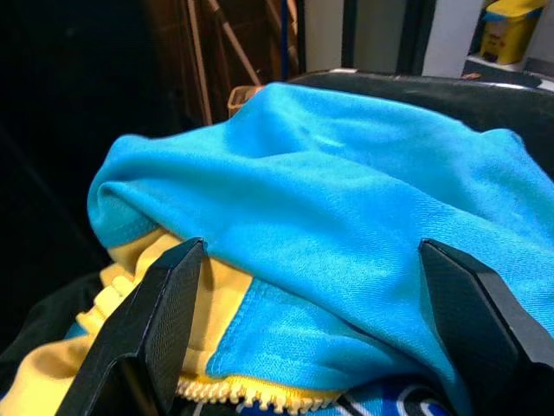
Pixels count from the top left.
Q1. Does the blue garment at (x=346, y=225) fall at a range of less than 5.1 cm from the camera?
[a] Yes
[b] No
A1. b

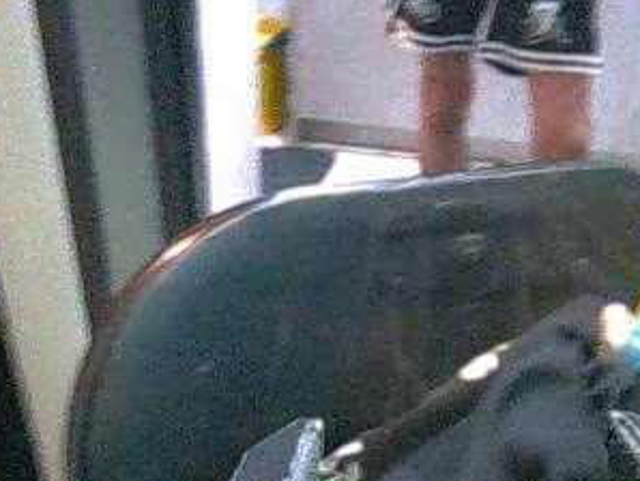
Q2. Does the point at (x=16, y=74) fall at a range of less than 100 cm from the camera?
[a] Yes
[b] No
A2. a

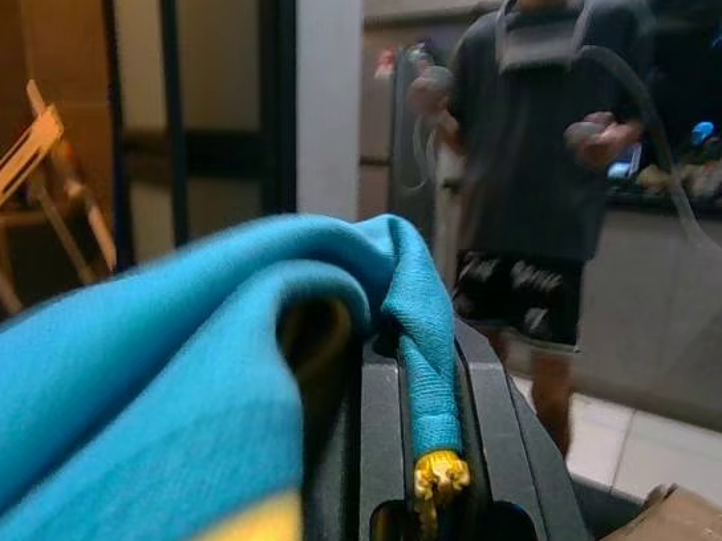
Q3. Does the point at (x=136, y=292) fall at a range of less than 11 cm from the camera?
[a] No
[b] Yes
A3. b

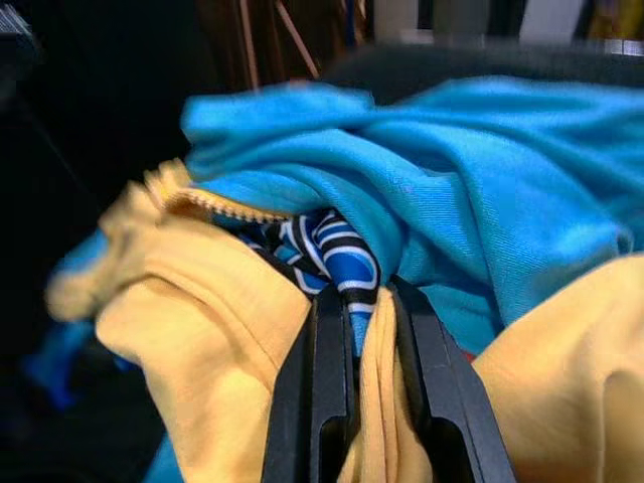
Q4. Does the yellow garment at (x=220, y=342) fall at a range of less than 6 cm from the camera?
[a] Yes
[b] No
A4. b

